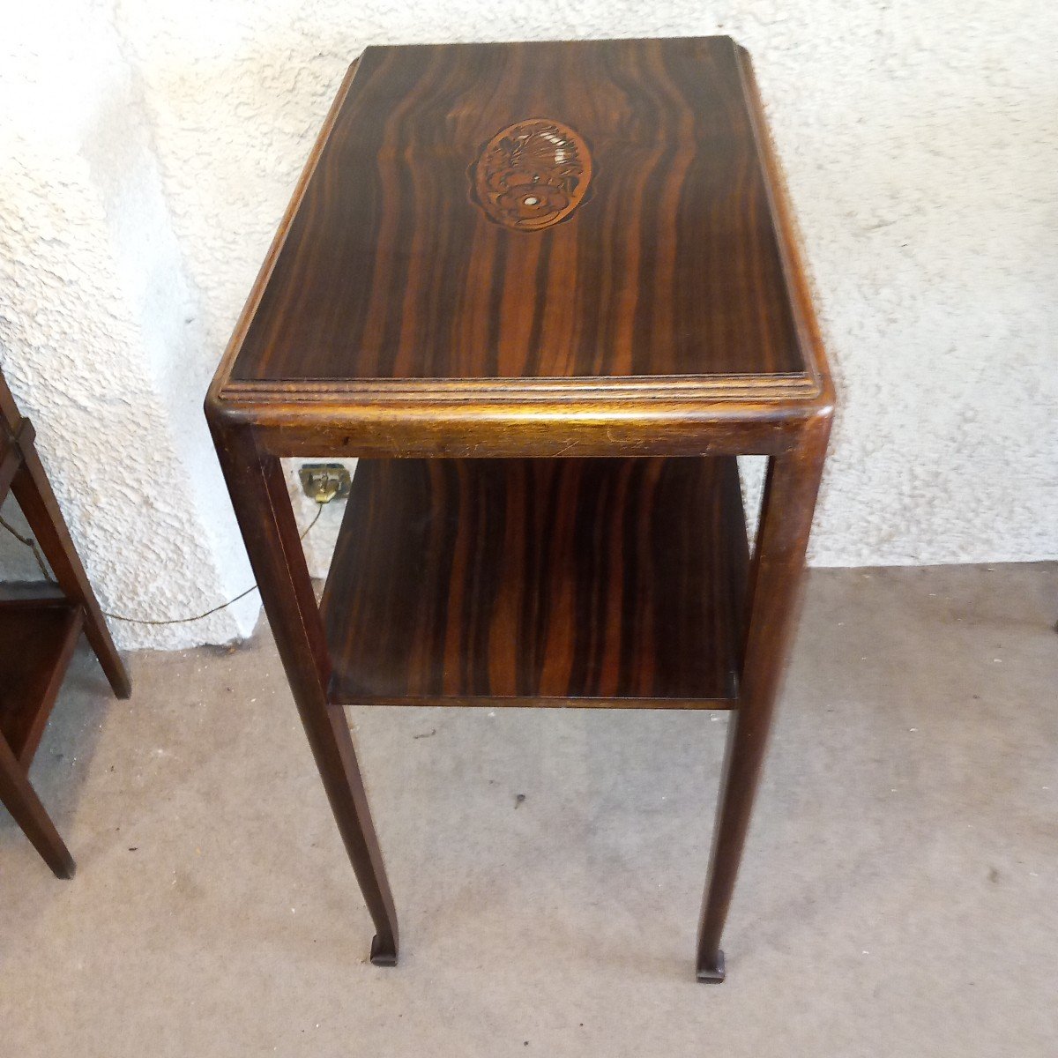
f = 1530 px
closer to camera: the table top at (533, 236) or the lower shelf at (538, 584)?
Between the table top at (533, 236) and the lower shelf at (538, 584), the one closer to the camera is the table top.
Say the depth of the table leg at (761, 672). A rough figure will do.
The depth of the table leg at (761, 672) is 1.3 m.
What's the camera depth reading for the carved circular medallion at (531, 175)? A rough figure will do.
The distance from the camera to the carved circular medallion at (531, 175) is 1.3 m.
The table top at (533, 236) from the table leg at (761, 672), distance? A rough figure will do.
Between the table top at (533, 236) and the table leg at (761, 672), the distance is 0.4 m.
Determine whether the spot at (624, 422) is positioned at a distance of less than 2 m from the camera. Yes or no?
yes
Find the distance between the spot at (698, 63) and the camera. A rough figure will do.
By my estimate, the spot at (698, 63) is 1.4 m from the camera.
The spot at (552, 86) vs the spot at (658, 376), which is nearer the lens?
Looking at the spot at (552, 86) and the spot at (658, 376), the camera sits closer to the spot at (658, 376).
